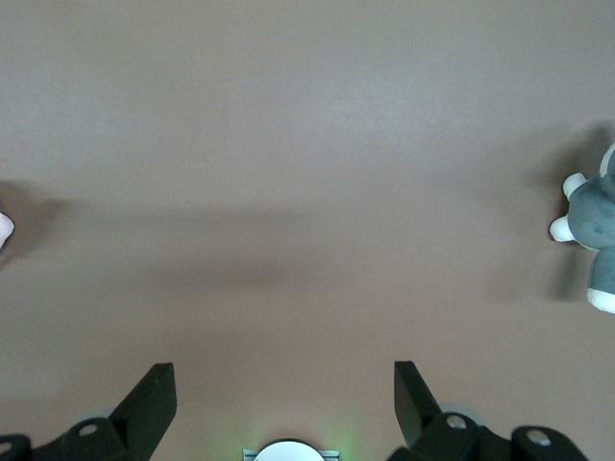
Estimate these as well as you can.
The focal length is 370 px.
| pixel of the grey plush animal | (x=594, y=235) |
| the spot at pixel (x=436, y=387) distance to camera | 67.1 cm |
| the spot at pixel (x=531, y=116) camera range | 57.2 cm |
